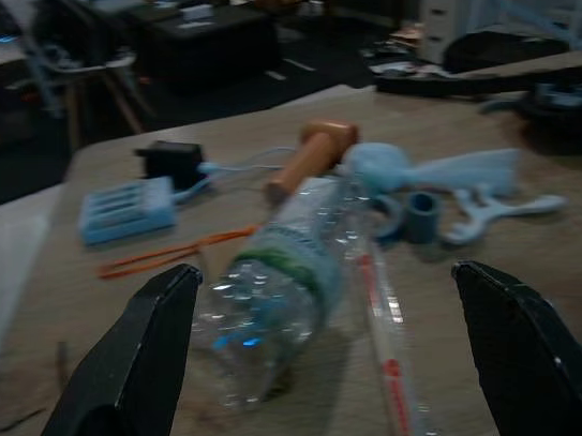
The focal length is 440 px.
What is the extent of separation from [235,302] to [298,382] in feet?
0.220

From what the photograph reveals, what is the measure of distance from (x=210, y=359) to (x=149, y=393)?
149 millimetres

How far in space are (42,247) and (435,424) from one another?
357 mm

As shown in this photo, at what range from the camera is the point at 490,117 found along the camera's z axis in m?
0.492

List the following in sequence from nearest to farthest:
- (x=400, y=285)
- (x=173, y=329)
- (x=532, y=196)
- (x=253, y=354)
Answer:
(x=173, y=329) → (x=253, y=354) → (x=400, y=285) → (x=532, y=196)

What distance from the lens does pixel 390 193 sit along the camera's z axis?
15.06 inches

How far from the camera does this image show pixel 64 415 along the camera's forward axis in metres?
0.063

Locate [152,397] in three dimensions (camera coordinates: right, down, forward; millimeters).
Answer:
(-24, 32, 77)

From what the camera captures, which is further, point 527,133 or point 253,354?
point 527,133

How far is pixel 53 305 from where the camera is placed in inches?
13.23

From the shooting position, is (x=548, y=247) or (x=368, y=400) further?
(x=548, y=247)

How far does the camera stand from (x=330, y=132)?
42.8 cm

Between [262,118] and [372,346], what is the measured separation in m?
0.369

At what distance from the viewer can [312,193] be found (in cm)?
35.1

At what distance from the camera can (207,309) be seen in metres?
0.228

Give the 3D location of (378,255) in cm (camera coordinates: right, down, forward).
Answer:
(6.7, 2.9, 33.1)

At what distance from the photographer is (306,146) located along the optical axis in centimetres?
42.5

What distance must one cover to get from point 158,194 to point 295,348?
0.740 ft

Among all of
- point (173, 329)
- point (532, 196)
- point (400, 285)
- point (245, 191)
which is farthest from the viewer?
point (245, 191)

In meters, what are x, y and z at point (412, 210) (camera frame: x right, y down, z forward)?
(0.091, -0.006, 0.324)

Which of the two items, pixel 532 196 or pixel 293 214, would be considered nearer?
pixel 293 214

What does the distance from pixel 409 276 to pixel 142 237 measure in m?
0.234

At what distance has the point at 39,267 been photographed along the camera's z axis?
0.378 m
